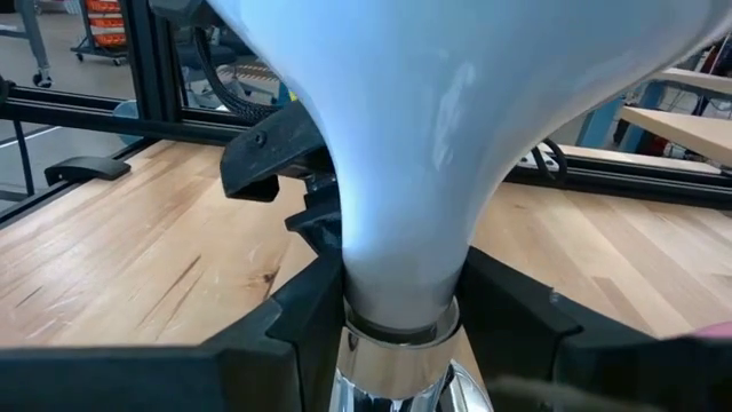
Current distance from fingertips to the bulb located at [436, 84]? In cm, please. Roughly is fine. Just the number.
6
